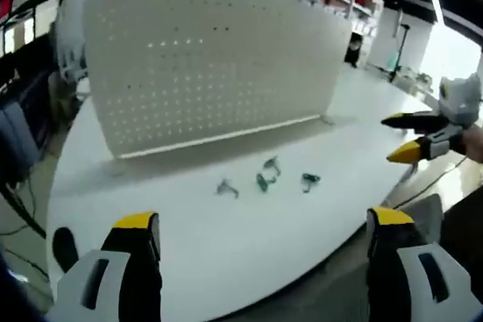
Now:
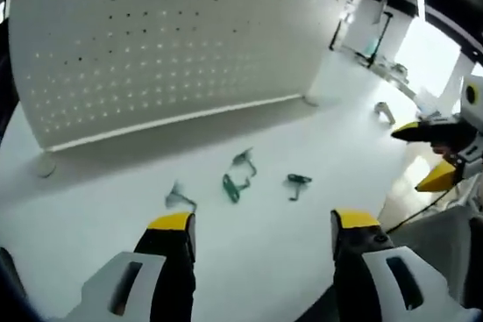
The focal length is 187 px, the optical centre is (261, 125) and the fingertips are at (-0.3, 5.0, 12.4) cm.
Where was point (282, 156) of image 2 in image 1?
[302, 162]
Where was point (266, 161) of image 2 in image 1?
[288, 165]
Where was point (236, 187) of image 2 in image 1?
[266, 182]
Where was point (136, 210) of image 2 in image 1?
[191, 198]
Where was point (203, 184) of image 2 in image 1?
[243, 180]
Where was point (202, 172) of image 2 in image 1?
[242, 172]
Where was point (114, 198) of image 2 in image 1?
[176, 189]
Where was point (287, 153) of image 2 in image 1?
[305, 160]
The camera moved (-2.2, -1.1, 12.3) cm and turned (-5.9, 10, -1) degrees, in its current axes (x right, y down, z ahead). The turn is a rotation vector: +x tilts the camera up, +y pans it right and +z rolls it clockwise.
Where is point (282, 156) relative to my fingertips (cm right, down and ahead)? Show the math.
Same point in image 1: (302, 162)
Lens distortion: small
With the camera's turn undone = (302, 162) rotated by (5.9, -10, 1) degrees = (268, 142)
Shift in x = 268 - 282 = -14 px
Pixels from centre = 268 - 261 = 7 px
Depth = (focal length · move right - pixels from centre · move ahead) / shift = (187 · (-2.2) - 7 · 12.3) / (-14) = (-411.4 - 86.1) / (-14) = -497.5 / (-14) = 35.5 cm
Right of the camera ≈ 4.2 cm
Down from the camera ≈ 5.9 cm
Offset = (right, down, depth) - fingertips = (4.2, 5.9, 35.5) - (-0.3, 5.0, 12.4) = (4.5, 0.9, 23.1) cm
Between the fingers? no
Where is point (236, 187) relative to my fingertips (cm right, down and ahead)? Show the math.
Same point in image 1: (266, 182)
Lens distortion: small
With the camera's turn undone = (266, 182) rotated by (5.9, -10, 1) degrees = (233, 162)
Shift in y = 162 - 187 = -25 px
Pixels from centre = 162 - 125 = 37 px
Depth = (focal length · move down - pixels from centre · move ahead) / shift = (187 · (-1.1) - 37 · 12.3) / (-25) = (-205.7 - 455.1) / (-25) = -660.8 / (-25) = 26.4 cm
Right of the camera ≈ -3.6 cm
Down from the camera ≈ 9.1 cm
Offset = (right, down, depth) - fingertips = (-3.6, 9.1, 26.4) - (-0.3, 5.0, 12.4) = (-3.3, 4.1, 14.0) cm
Between the fingers? no
